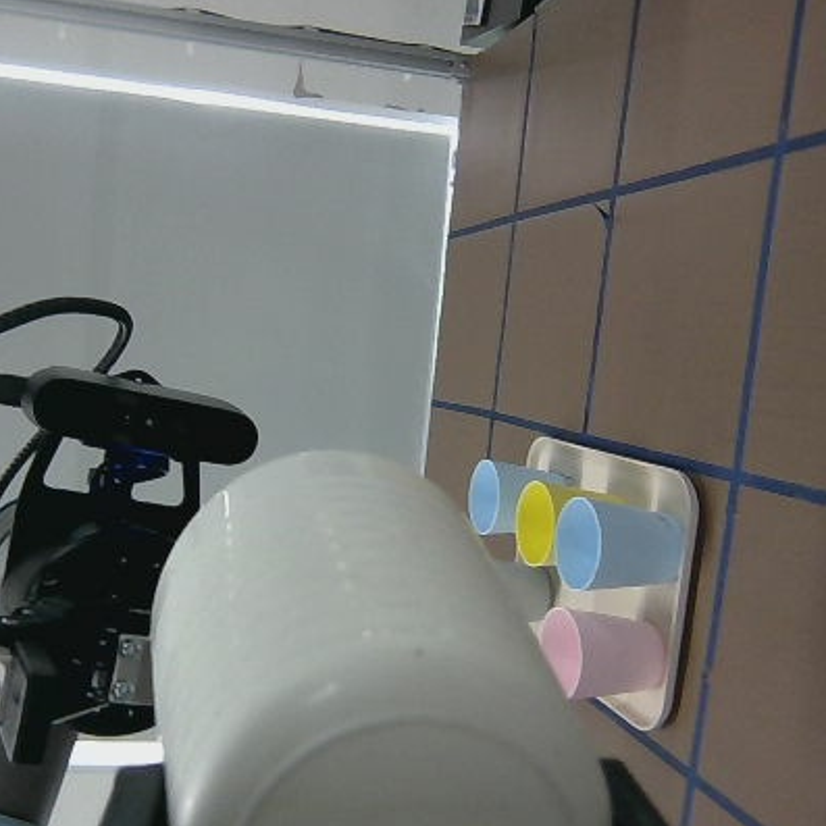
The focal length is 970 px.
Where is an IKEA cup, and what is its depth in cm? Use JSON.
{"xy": [612, 544], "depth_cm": 74.4}
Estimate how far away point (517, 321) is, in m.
1.117
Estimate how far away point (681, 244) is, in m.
0.800
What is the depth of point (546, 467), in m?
1.020
